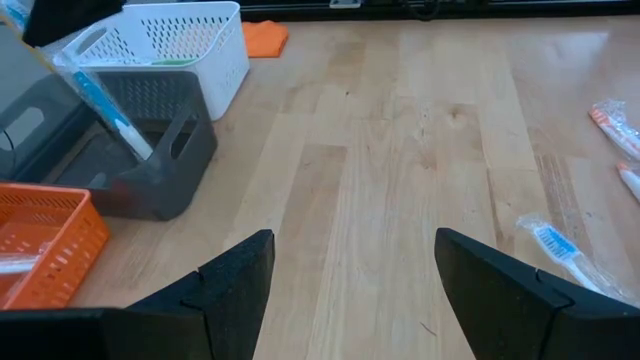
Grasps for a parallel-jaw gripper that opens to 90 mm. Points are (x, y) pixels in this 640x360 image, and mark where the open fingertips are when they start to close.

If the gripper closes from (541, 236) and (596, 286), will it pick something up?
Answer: No

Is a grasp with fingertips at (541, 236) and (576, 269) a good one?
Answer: No

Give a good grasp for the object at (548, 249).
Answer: [[540, 256], [572, 239]]

